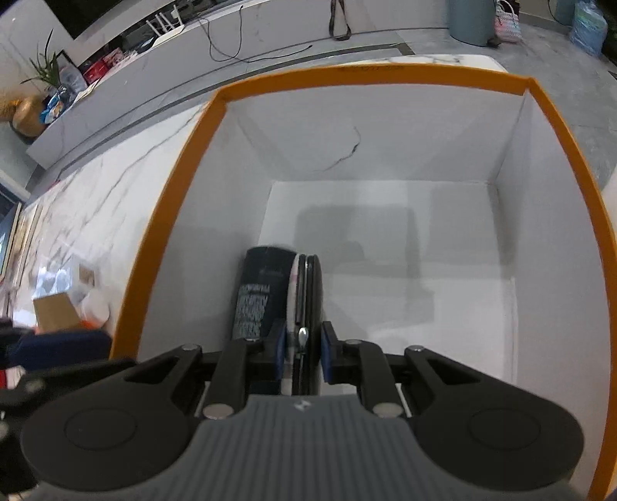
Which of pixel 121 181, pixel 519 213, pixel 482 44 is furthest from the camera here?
pixel 482 44

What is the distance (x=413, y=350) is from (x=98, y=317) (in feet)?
0.964

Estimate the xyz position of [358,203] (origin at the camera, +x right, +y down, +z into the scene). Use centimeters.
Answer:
(4.5, -4.7, 23.7)

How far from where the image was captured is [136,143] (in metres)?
0.396

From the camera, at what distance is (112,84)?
1193mm

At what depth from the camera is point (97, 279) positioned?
29.1cm

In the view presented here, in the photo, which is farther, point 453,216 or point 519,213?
point 453,216

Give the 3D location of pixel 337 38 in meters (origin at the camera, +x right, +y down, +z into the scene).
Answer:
(0.166, -1.110, 1.135)

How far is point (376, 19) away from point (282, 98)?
4.772ft

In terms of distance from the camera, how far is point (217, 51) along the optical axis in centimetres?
117.8

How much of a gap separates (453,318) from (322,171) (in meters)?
0.160

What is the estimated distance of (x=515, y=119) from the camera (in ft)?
0.463

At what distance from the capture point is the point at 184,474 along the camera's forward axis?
34mm

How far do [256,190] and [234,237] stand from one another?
52mm

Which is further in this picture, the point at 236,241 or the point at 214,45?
the point at 214,45

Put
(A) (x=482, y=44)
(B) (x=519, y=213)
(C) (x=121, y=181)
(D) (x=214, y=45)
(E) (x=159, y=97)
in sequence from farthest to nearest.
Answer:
(E) (x=159, y=97) → (D) (x=214, y=45) → (A) (x=482, y=44) → (C) (x=121, y=181) → (B) (x=519, y=213)

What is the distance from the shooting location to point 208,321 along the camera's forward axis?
0.177 metres

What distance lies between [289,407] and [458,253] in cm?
19.1

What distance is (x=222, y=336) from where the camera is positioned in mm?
192

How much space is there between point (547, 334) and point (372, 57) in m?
1.292

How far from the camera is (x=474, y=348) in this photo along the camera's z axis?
0.169 m

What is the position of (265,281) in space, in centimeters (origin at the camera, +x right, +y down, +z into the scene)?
(-2.6, 1.5, 19.7)

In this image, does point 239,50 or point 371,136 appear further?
point 239,50
